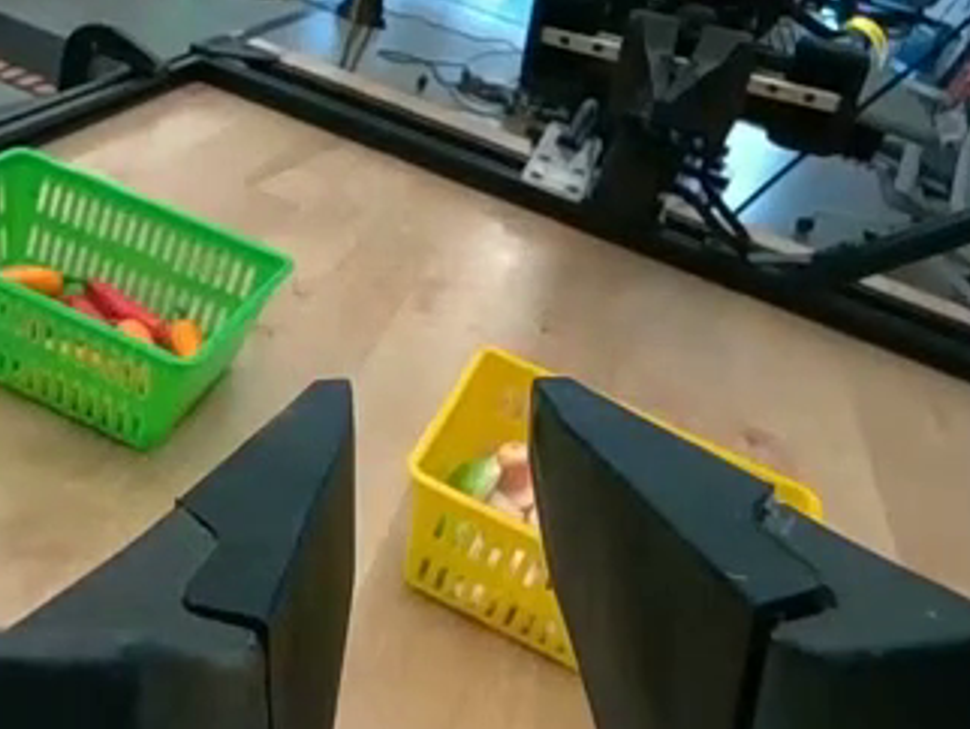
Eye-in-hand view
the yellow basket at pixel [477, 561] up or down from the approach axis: down
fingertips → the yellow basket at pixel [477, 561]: 25.1 cm
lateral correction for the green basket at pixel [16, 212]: left
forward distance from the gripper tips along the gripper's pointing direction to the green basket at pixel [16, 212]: 35.9 cm
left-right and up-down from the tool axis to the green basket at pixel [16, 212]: left 17.3 cm, down 8.1 cm
